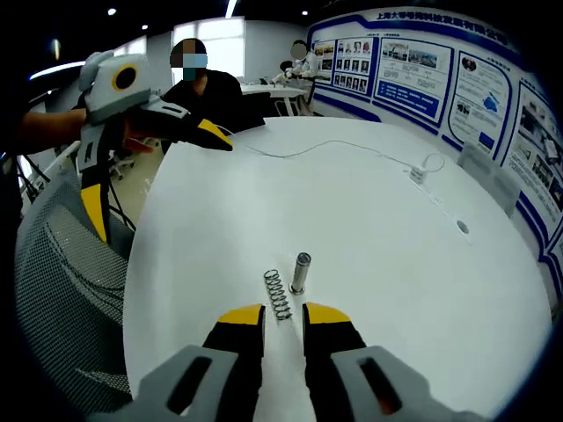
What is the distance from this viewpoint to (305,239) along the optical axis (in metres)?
0.231

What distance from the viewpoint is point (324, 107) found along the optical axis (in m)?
3.430

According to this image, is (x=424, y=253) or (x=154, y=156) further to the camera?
(x=154, y=156)

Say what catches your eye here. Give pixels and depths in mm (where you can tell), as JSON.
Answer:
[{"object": "small steel spring", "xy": [279, 294], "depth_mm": 171}, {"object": "mesh chair", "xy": [62, 291]}]

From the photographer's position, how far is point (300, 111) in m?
2.287

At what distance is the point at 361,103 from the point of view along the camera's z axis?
2381 mm

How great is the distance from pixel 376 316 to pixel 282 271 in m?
0.116

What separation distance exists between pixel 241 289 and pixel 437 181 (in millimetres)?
565

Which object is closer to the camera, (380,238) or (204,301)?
(204,301)

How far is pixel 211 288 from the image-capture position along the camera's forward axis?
17.5 centimetres

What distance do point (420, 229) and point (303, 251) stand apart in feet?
0.691

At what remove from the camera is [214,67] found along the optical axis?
2.901 m

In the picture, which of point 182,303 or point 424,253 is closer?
point 182,303

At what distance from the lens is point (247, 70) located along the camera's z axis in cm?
322.2

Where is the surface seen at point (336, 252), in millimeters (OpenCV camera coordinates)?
(63, 43, 217)

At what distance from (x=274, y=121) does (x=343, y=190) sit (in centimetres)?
45.4

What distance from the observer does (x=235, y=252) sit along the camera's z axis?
210 millimetres

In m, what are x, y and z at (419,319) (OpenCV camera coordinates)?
(0.154, 0.117, 0.147)
